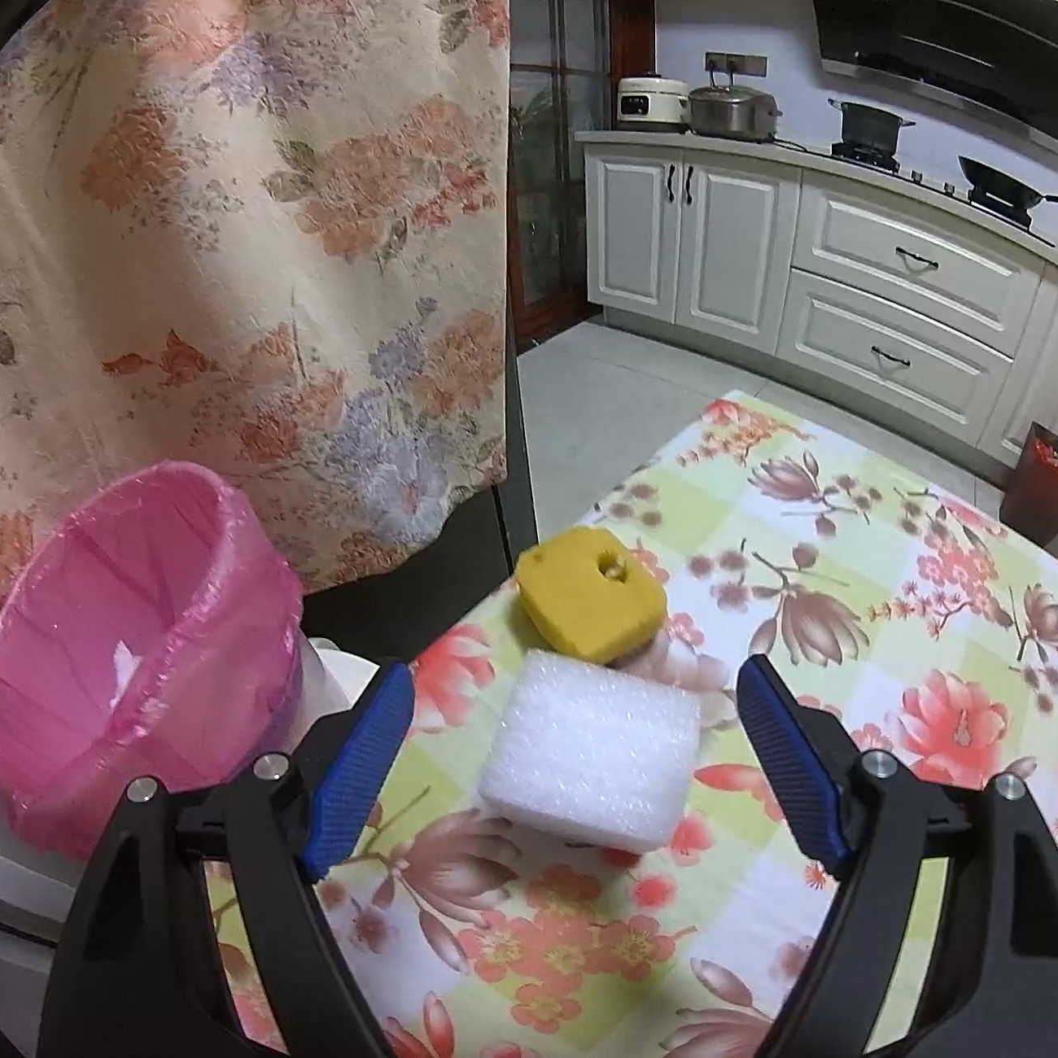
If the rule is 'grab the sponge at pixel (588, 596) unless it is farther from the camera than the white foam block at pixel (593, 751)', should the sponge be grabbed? No
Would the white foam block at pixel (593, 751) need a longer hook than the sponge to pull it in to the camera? No
